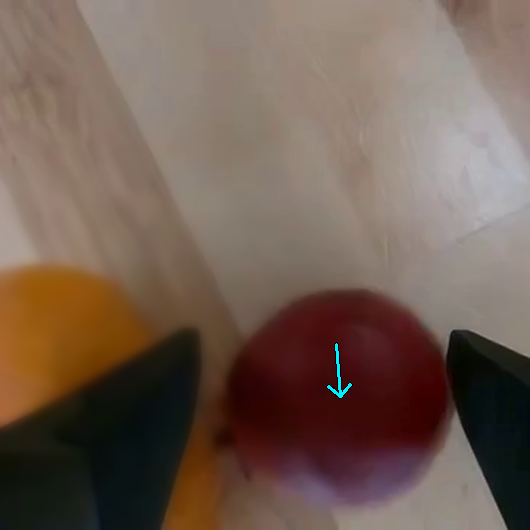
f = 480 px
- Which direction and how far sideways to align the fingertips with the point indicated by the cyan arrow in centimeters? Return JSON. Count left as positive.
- {"left_cm": -0.2}
